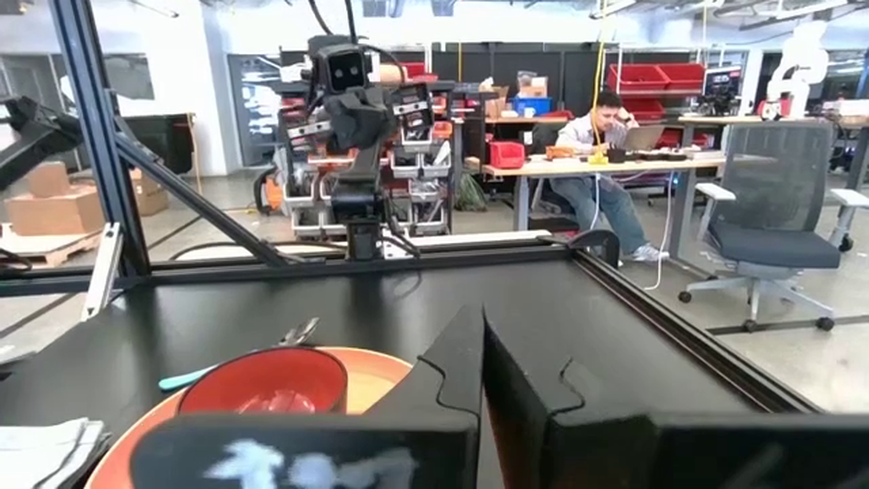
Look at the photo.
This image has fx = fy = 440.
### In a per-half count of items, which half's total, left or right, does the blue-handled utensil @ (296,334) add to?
left

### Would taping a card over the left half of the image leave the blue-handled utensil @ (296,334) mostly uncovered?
no

